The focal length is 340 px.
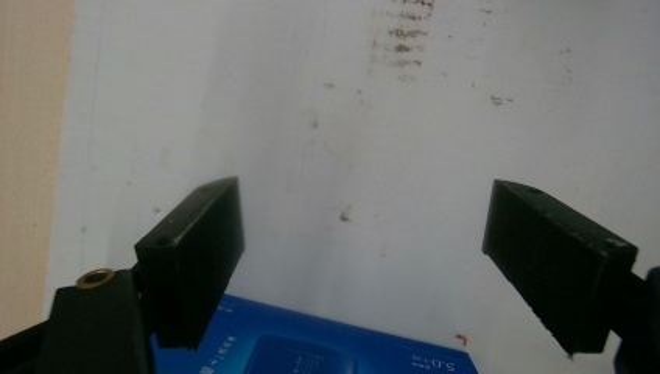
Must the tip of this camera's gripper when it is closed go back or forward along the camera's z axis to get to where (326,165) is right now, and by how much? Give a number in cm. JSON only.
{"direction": "forward", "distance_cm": 15.2}

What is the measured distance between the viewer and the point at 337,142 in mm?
263

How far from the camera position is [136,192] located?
280 millimetres

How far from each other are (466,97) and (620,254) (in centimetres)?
21.3

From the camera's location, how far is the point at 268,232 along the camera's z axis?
0.275m

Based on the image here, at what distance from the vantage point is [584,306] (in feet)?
0.218

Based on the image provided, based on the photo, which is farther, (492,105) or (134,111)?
(134,111)

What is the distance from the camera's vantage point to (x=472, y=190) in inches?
10.19

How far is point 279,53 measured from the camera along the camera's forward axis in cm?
26.0

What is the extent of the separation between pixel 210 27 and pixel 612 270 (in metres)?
0.285

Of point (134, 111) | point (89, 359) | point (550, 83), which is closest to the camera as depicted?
point (89, 359)

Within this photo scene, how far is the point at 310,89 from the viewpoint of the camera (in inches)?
10.27

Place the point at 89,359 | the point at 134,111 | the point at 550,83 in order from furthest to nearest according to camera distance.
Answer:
the point at 134,111 > the point at 550,83 > the point at 89,359

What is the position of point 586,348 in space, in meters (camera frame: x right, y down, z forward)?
(0.053, 0.033, 0.069)

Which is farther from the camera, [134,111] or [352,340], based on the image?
[134,111]

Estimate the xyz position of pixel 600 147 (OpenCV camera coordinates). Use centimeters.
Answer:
(20.0, -3.0, 24.9)

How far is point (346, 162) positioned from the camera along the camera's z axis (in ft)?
0.867

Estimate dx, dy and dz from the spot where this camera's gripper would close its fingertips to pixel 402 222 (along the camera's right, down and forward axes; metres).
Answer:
(0.047, 0.020, 0.152)

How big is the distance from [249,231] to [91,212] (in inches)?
5.46

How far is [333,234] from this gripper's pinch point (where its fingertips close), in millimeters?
160

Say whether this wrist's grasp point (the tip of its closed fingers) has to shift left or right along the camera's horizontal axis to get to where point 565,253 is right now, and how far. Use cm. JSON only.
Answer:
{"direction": "right", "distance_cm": 4.0}

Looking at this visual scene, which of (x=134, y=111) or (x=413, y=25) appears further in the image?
(x=134, y=111)

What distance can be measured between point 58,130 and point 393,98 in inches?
10.99

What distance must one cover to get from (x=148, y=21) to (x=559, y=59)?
315mm

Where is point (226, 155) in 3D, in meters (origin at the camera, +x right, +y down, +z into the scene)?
(-0.083, -0.026, 0.271)

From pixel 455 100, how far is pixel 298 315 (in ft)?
0.681

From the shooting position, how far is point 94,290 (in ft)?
0.203
